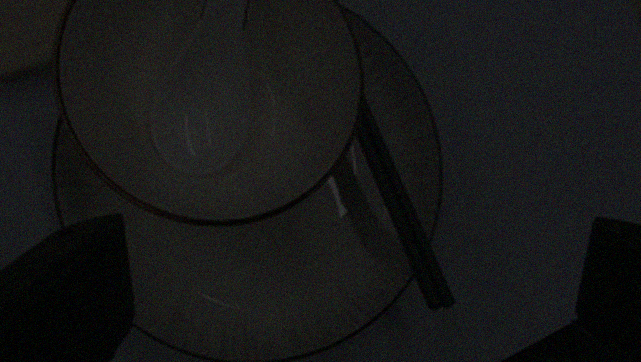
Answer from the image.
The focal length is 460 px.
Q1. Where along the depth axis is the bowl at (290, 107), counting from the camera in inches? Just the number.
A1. 8.9

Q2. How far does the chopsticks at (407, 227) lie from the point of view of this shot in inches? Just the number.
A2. 8.8

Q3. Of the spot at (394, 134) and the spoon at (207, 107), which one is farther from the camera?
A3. spot at (394, 134)

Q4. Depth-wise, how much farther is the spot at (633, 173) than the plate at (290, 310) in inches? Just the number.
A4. 2.7

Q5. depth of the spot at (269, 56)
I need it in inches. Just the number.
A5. 8.6

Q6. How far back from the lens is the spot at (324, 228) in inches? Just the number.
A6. 9.6

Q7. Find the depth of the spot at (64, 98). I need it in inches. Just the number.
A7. 6.4

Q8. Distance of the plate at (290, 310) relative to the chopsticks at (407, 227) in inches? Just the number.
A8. 2.8

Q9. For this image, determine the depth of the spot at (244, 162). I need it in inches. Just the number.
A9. 8.8

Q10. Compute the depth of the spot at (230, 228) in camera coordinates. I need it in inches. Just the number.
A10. 9.2

